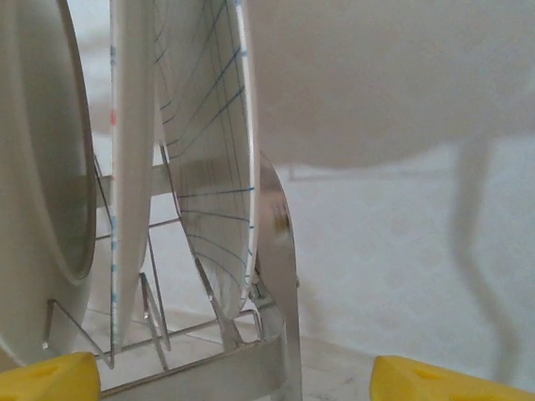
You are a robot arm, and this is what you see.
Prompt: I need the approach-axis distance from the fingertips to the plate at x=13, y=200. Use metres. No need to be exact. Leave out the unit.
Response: 0.04

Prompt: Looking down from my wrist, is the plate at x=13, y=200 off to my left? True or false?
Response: True

